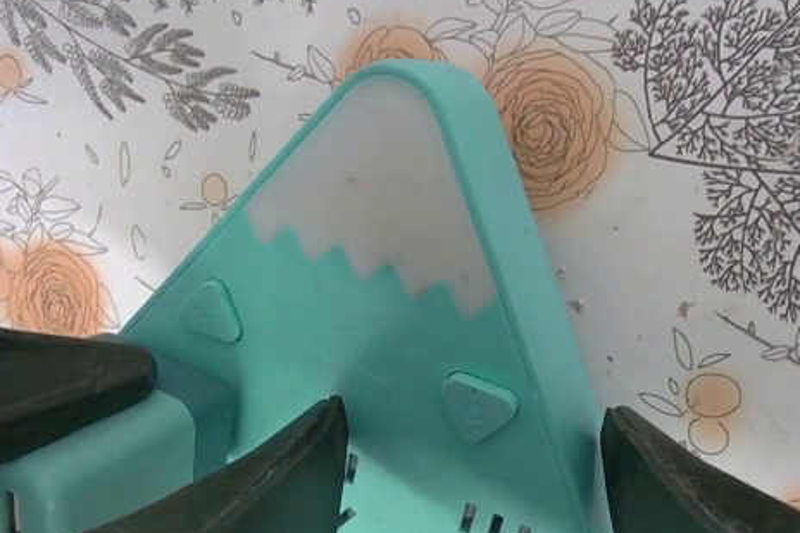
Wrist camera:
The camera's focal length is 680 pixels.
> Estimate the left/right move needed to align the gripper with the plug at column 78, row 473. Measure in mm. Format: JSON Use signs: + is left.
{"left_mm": 71}
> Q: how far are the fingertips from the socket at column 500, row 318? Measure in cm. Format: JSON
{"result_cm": 3.1}
